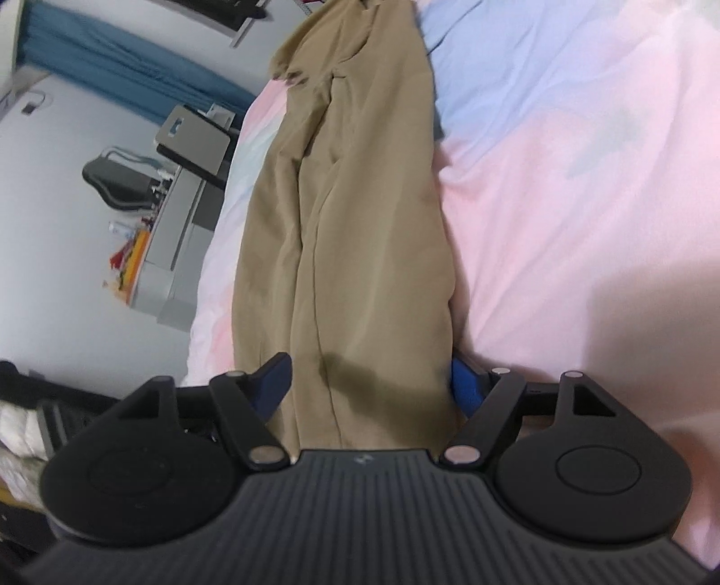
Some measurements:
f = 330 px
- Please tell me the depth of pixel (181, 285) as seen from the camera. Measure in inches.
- ~46.6 inches
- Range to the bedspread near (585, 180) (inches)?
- ~4.8 inches
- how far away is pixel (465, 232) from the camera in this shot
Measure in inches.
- ~6.7 inches
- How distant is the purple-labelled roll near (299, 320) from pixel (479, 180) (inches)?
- purple-labelled roll not found
